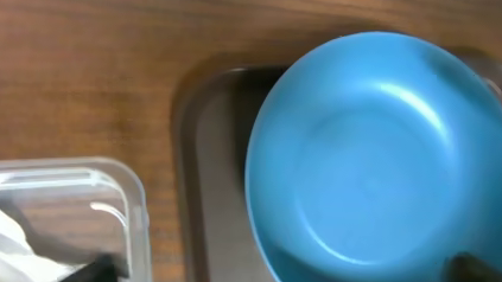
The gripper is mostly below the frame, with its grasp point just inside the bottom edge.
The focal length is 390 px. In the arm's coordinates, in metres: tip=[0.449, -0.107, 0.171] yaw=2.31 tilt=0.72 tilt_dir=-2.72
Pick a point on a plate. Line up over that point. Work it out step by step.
Plate: pixel (381, 171)
Going straight down, the gripper lands at: (217, 240)
Error right in the picture ≈ 0.121 m
Error up in the picture ≈ 0.051 m
Picture right, in the arm's axes = (cos(yaw), sin(yaw)) = (cos(2.31), sin(2.31)) = (-0.674, 0.739)
Picture up, in the arm's axes = (-sin(yaw), cos(yaw)) = (-0.739, -0.674)
Move = error right × picture right + error up × picture up = 0.121 × (-0.674, 0.739) + 0.051 × (-0.739, -0.674) = (-0.119, 0.055) m
Target = tip + move = (0.449, -0.107) + (-0.119, 0.055) = (0.330, -0.052) m
Distance to move = √((-0.119)² + 0.055²) = 0.131 m
Lined up to begin with (within 0.02 m)? 0.131 ≥ 0.02, so no
